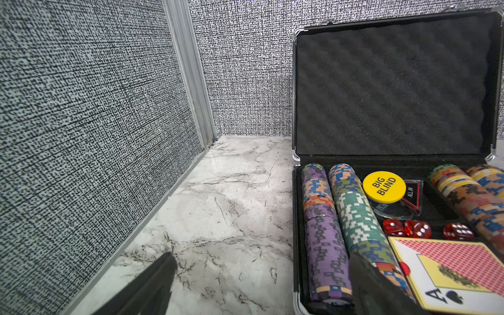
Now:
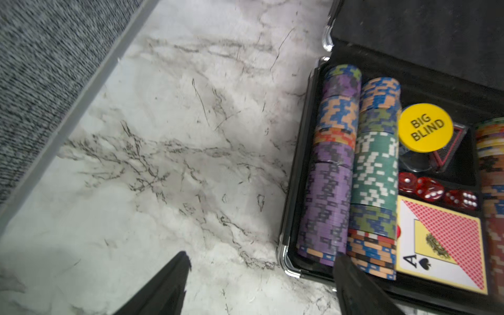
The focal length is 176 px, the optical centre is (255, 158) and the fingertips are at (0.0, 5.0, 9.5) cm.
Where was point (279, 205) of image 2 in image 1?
[290, 274]
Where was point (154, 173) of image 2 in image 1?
[183, 265]
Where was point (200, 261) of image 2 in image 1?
out of view
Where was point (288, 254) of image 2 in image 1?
[303, 305]
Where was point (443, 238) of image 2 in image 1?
[457, 267]
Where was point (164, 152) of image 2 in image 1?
[192, 248]
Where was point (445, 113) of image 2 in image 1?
[392, 173]
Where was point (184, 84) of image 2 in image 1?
[209, 201]
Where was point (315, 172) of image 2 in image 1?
[308, 227]
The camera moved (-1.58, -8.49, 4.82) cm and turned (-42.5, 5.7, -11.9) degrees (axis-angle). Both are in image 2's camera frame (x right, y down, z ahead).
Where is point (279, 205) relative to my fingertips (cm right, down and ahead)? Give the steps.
In image 1: (290, 274)
Lens distortion: small
Corrected for the turn = (290, 274) rotated by (42.5, -5.7, 11.9) degrees = (259, 132)
Disparity in y = 132 - 205 = -73 px
Pixels from centre = 132 - 158 = -26 px
Depth = (focal length * move down - pixels from centre * move ahead) / disparity = (176 * (-8.49) - (-26) * 4.82) / (-73) = (-1494.24 - (-125.32)) / (-73) = -1368.92 / (-73) = 18.8 cm
Right of the camera ~ 2.6 cm
Down from the camera ~ 4.6 cm
From the fingertips = (right, down, depth) - fingertips = (2.6, 4.6, 18.8) - (0.0, 5.0, 9.5) = (2.6, -0.4, 9.3) cm
If I closed now, would that point be between the fingertips? no
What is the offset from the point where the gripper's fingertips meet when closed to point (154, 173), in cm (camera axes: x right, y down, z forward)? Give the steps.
In image 1: (183, 265)
Lens distortion: small, but non-square pixels can throw off triangulation
Estimated depth ~ 17.4 cm
Right of the camera ~ -10.0 cm
Down from the camera ~ 1.3 cm
From the fingertips = (right, down, depth) - fingertips = (-10.0, 1.3, 17.4) - (0.0, 5.0, 9.5) = (-10.0, -3.7, 7.9) cm
If I closed now, would that point be between the fingertips? no
